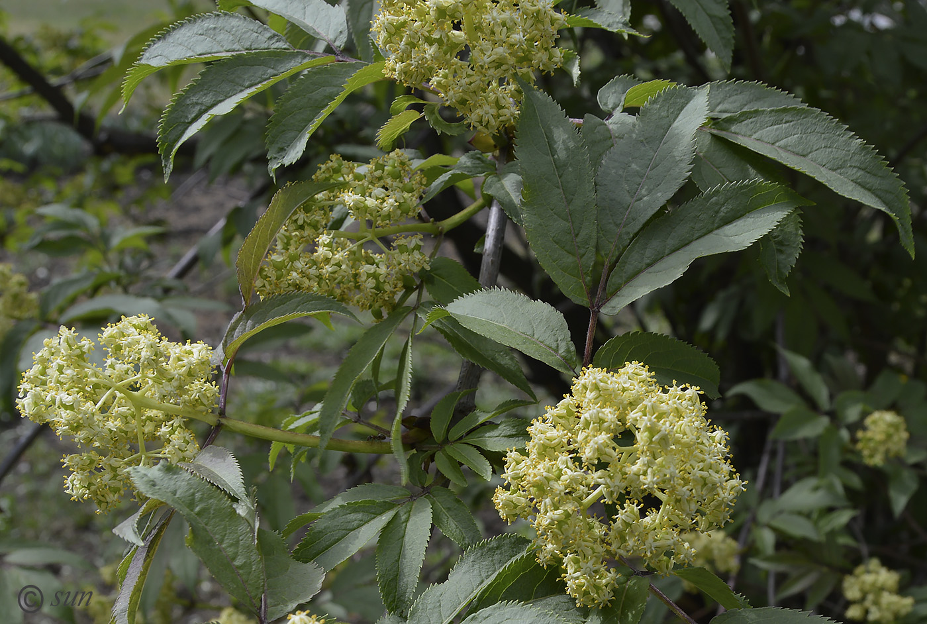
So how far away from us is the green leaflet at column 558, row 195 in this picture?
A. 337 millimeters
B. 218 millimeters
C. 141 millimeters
A

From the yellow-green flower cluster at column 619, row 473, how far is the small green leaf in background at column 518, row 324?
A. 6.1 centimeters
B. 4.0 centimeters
A

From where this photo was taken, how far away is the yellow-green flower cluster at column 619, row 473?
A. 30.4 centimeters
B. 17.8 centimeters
A

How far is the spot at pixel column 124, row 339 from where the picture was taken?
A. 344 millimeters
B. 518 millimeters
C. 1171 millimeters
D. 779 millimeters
A

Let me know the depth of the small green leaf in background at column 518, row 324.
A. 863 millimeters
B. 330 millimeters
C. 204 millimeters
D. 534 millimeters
B

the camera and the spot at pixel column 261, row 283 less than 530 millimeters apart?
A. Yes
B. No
A

